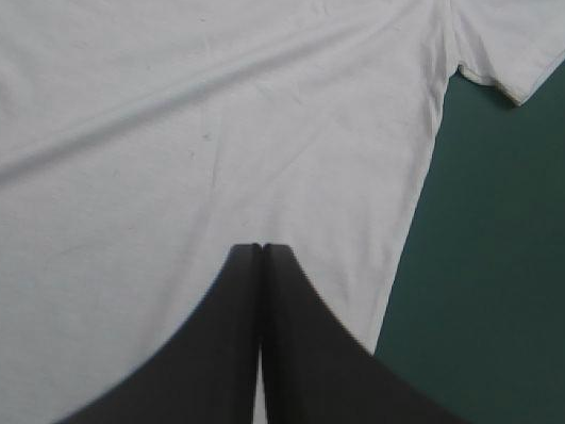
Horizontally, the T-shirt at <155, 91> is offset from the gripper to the left.
